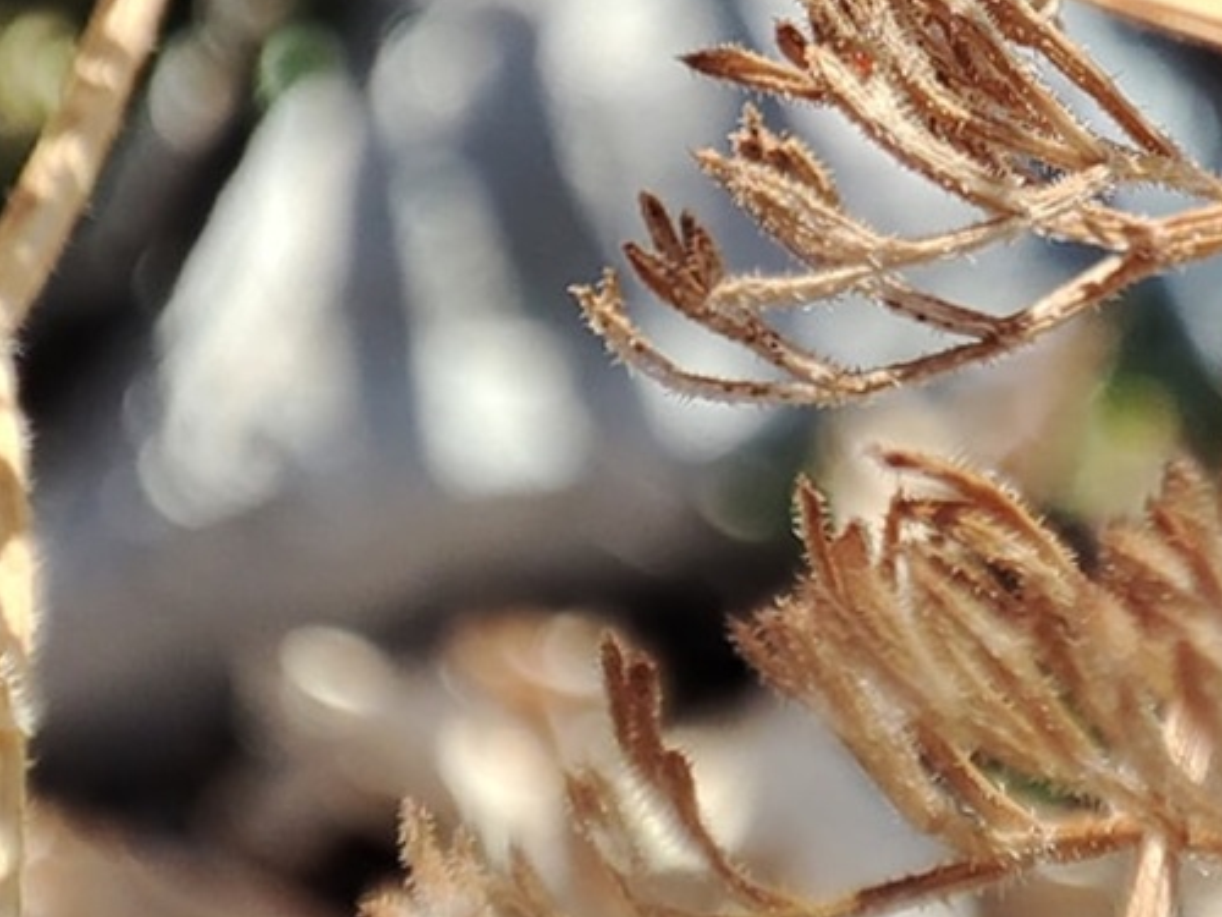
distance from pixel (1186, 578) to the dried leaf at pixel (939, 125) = 1.5 centimetres
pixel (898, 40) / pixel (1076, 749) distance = 1.8 centimetres
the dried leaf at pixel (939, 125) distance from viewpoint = 10.1 centimetres
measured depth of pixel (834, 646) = 9.7 centimetres
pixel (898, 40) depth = 10.1 centimetres
